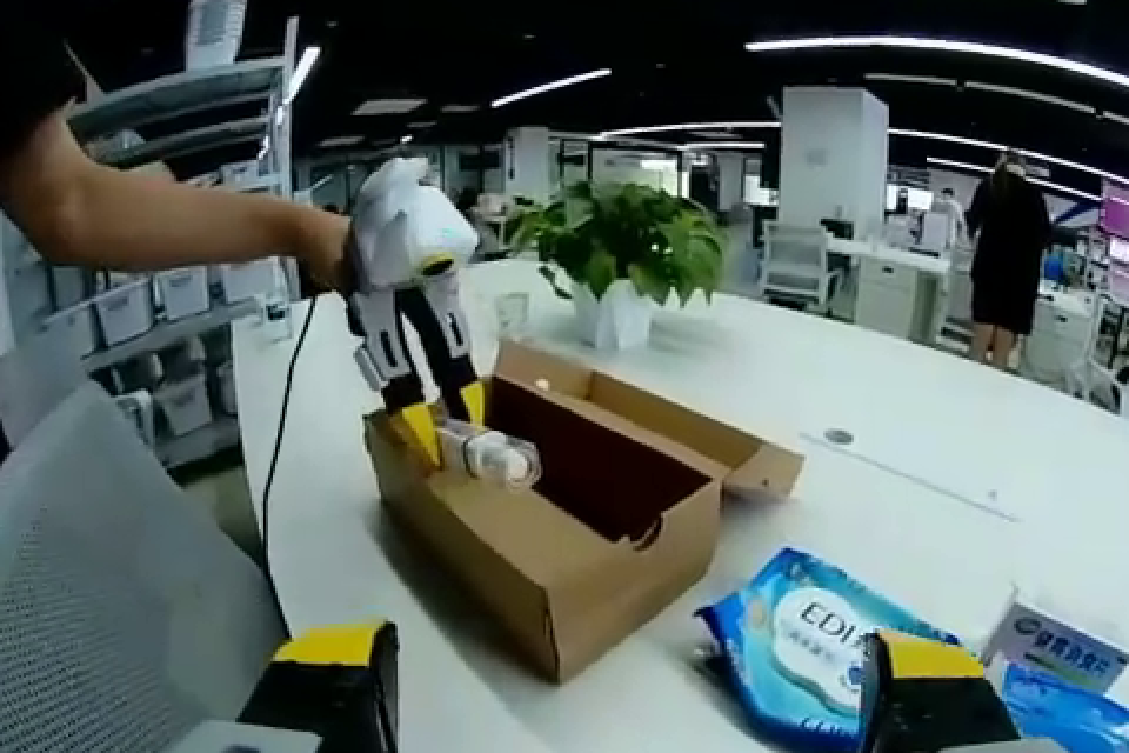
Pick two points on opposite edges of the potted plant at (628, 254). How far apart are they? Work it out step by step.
Actual size: about 24.5 cm
Edges: (578, 181), (662, 304)
Size in the image = sqrt((662 - 578)^2 + (304 - 181)^2) = 149 px
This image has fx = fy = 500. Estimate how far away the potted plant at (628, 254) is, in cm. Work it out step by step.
Depth = focal length * actual size / size in the image = 500 * 24.5 / 149 = 82.2 cm
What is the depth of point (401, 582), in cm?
34.7
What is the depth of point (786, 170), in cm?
517.0
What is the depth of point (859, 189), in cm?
474.8
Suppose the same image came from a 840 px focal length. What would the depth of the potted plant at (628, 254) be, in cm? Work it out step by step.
Depth = focal length * actual size / size in the image = 840 * 24.5 / 149 = 138.1 cm
